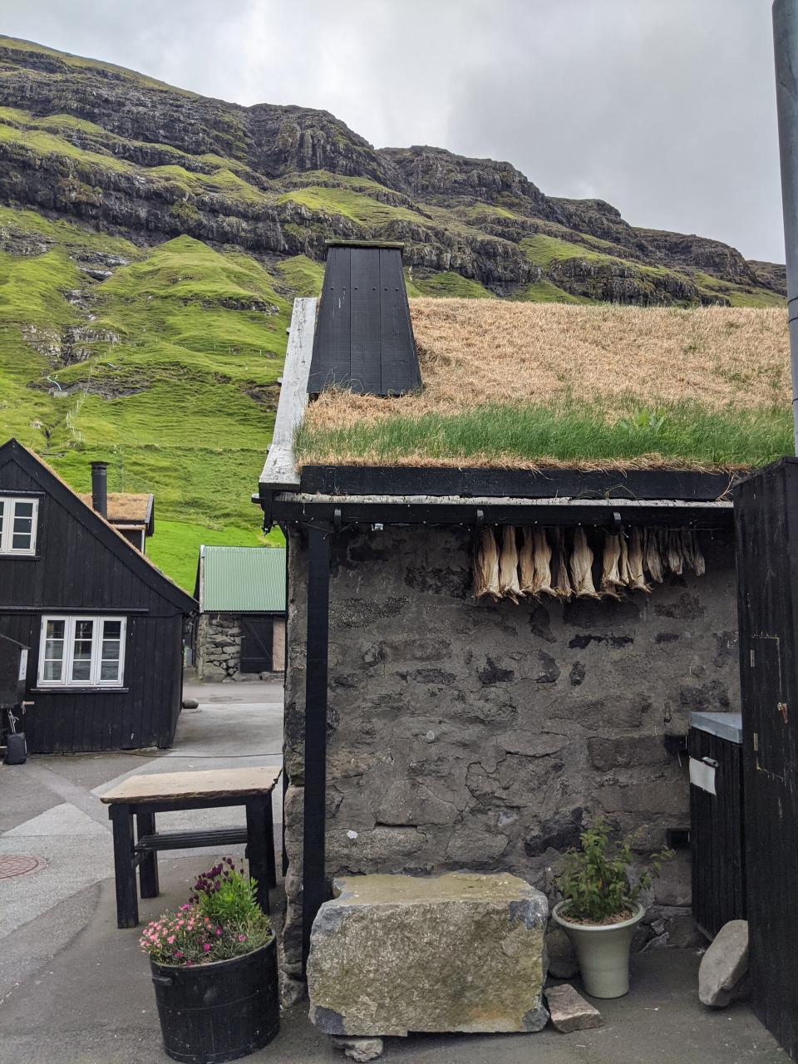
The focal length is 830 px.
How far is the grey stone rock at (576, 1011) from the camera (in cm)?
440.6
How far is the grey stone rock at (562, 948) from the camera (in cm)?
505.1
